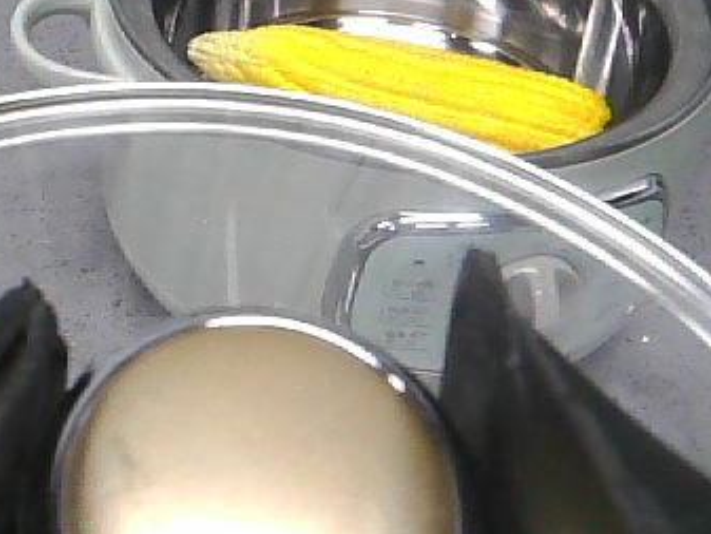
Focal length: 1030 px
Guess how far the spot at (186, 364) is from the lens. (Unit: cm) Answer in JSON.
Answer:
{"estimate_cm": 10.4}
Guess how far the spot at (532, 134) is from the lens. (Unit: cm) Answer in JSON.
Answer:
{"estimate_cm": 39.9}
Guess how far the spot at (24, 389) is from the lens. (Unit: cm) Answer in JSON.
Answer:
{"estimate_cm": 10.1}
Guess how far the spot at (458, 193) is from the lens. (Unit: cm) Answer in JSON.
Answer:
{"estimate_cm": 20.2}
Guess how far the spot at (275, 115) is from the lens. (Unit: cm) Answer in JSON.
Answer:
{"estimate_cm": 19.2}
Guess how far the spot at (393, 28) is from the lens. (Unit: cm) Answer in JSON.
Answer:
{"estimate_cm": 50.1}
